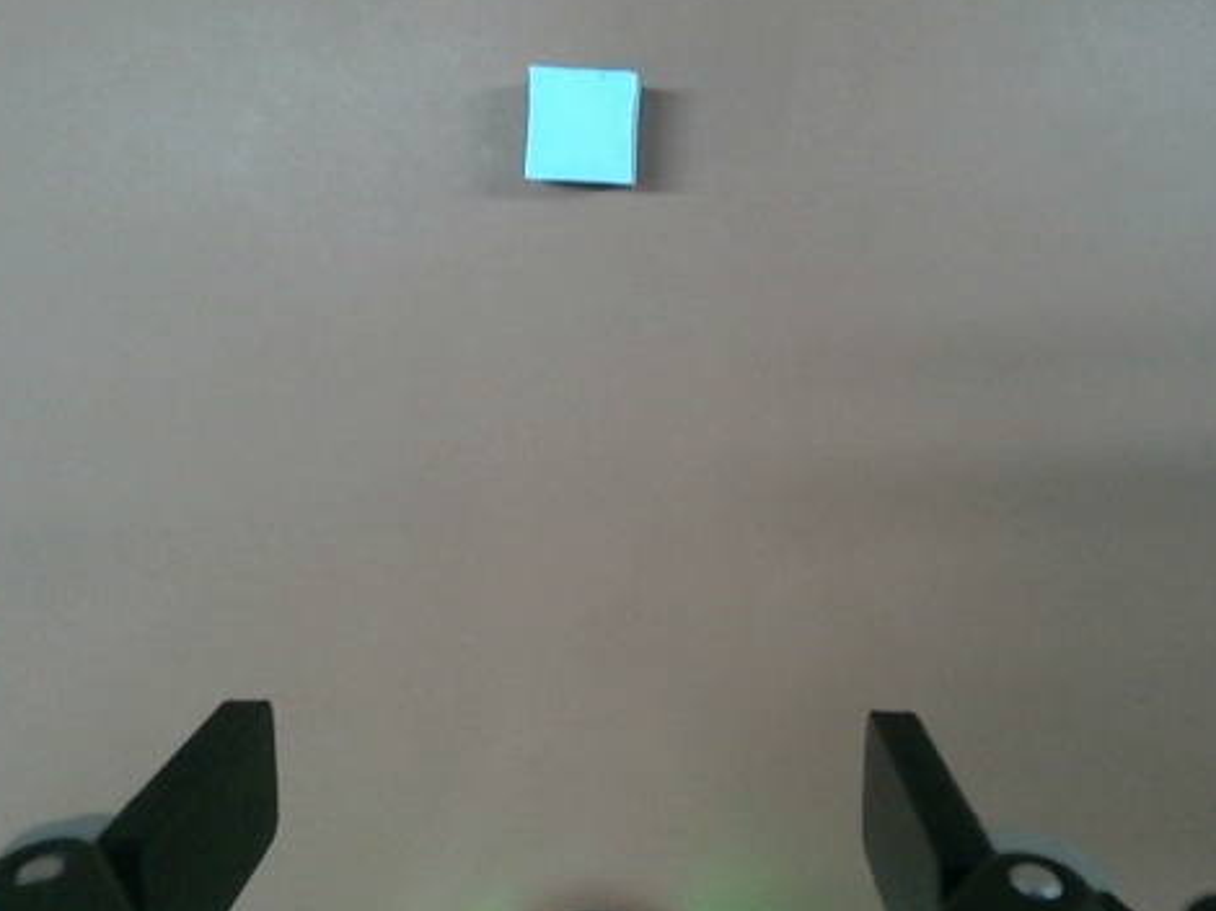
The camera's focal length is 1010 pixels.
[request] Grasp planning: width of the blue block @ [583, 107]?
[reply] About 5.9 centimetres.
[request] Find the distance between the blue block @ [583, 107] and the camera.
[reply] 54.4 centimetres or so.
